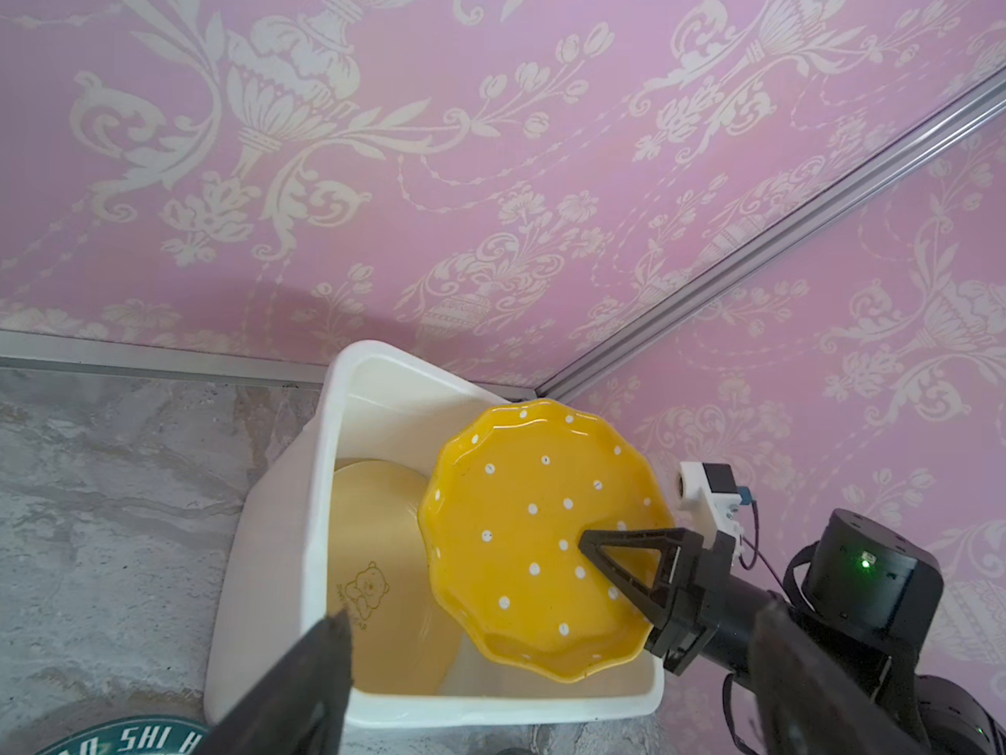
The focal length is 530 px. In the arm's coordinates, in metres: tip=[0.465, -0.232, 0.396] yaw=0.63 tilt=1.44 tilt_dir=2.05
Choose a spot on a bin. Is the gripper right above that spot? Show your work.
Bin: at (497, 706)
Where the gripper would land: below the image
Error right in the image ≈ 0.168 m
Error up in the image ≈ 0.077 m
Image right, in the arm's axes = (cos(yaw), sin(yaw)) = (cos(0.63), sin(0.63)) = (0.808, 0.589)
Image up, in the arm's axes = (-sin(yaw), cos(yaw)) = (-0.589, 0.808)
Move = error right × image right + error up × image up = 0.168 × (0.808, 0.589) + 0.077 × (-0.589, 0.808) = (0.090, 0.161) m
Goal = tip + move = (0.465, -0.232) + (0.090, 0.161) = (0.555, -0.071) m
Distance to move = √(0.090² + 0.161²) = 0.184 m
Lined up (within 0.02 m)? 0.184 ≥ 0.02, so no
